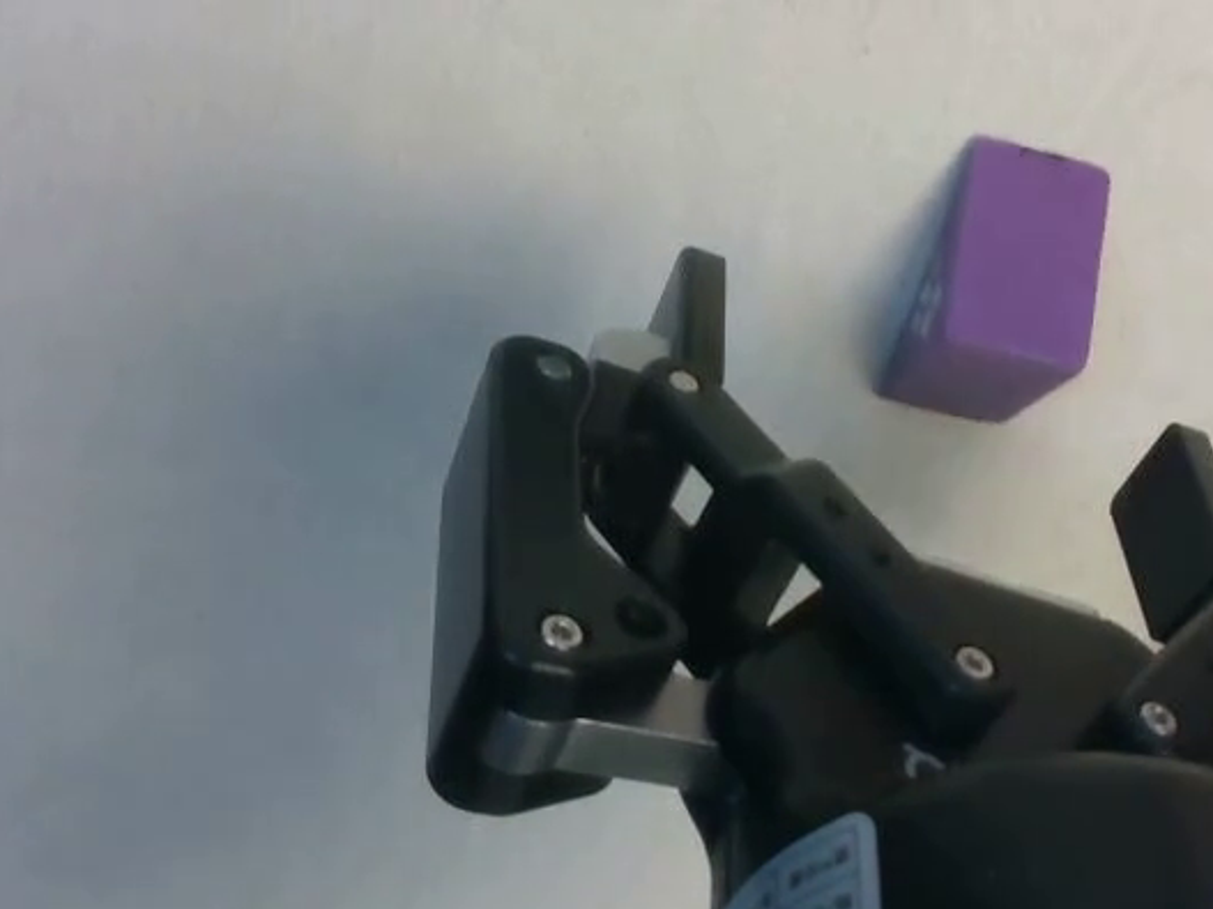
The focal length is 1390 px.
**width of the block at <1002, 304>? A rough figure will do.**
34 mm

